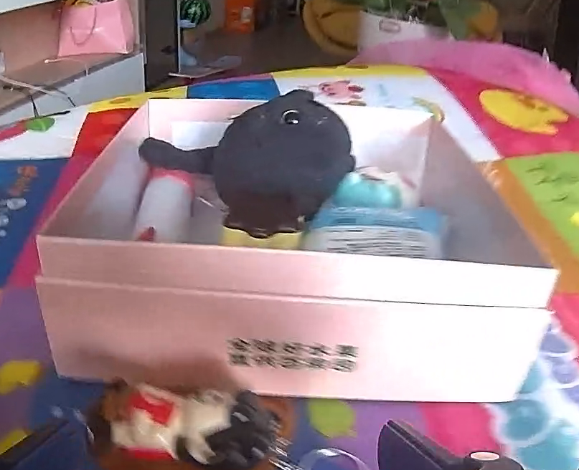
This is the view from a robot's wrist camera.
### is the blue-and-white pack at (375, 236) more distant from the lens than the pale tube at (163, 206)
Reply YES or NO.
NO

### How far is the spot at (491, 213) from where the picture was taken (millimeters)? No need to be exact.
241

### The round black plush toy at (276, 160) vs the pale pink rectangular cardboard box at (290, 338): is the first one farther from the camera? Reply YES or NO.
YES

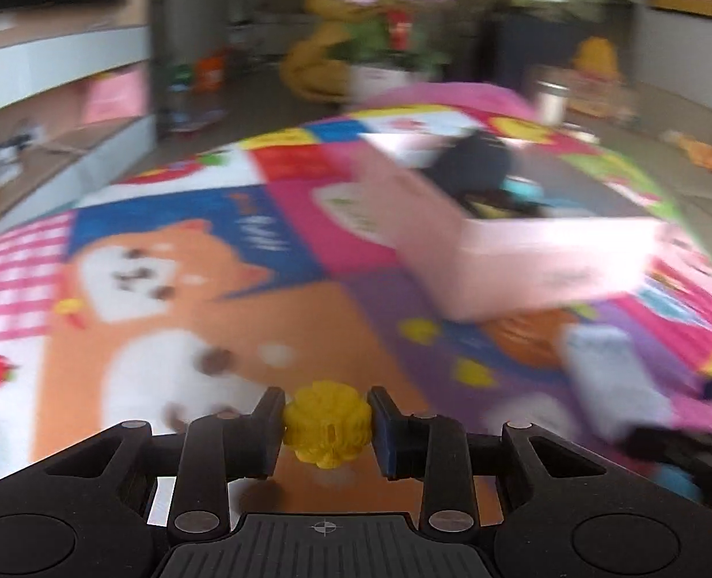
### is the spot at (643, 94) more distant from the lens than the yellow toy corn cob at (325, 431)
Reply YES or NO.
YES

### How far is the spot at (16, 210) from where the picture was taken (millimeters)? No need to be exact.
1023

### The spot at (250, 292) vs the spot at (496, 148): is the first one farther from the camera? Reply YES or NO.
NO

